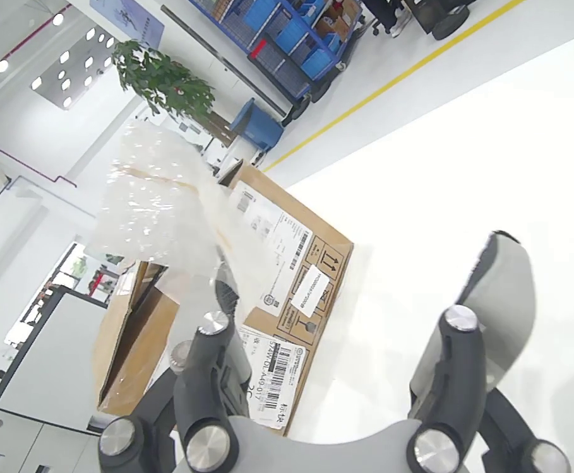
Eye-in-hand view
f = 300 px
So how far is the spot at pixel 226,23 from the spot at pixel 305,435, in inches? ~157.4in
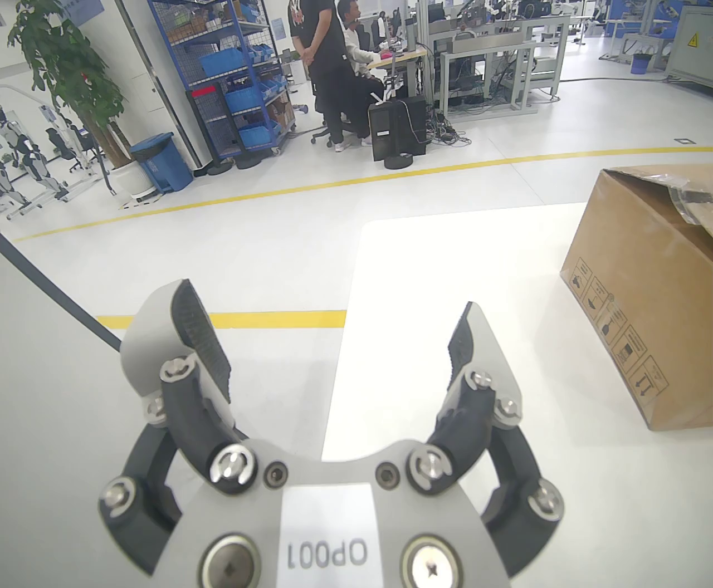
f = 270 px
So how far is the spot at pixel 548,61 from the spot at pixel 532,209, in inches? ~155.6in
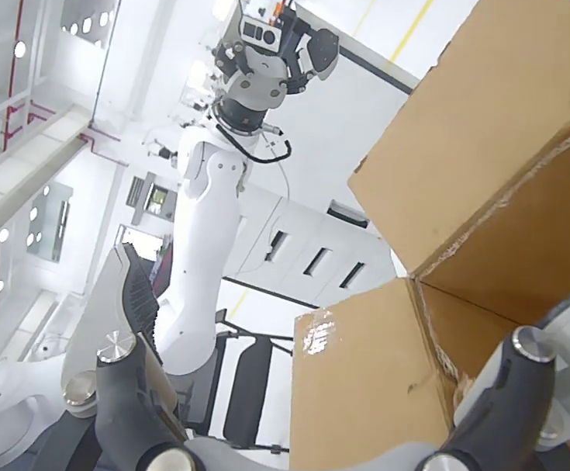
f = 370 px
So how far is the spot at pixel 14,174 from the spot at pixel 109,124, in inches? ~57.4in
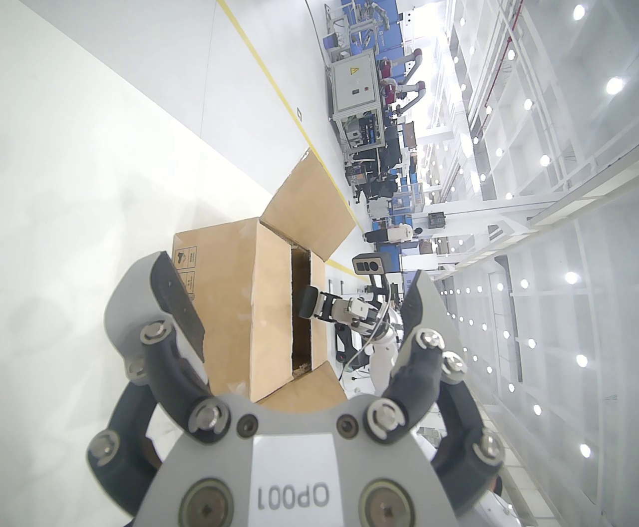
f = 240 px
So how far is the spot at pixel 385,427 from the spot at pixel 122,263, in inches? ~14.2in
